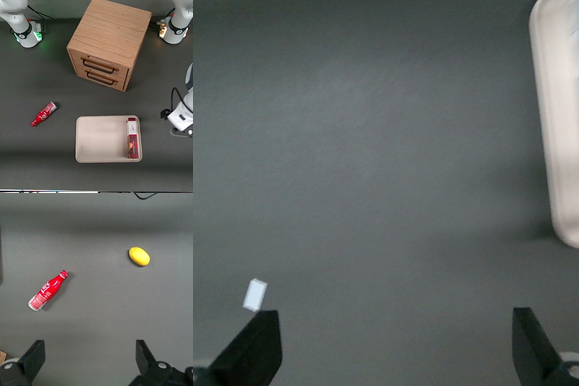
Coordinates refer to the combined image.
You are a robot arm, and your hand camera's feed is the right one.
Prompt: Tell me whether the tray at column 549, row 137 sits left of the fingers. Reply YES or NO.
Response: NO

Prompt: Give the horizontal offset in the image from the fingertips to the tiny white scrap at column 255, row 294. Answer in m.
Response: Left by 0.186 m

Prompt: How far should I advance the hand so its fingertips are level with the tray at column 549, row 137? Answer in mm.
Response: 260 mm

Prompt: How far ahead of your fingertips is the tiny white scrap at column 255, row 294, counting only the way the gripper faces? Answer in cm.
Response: 29.3 cm

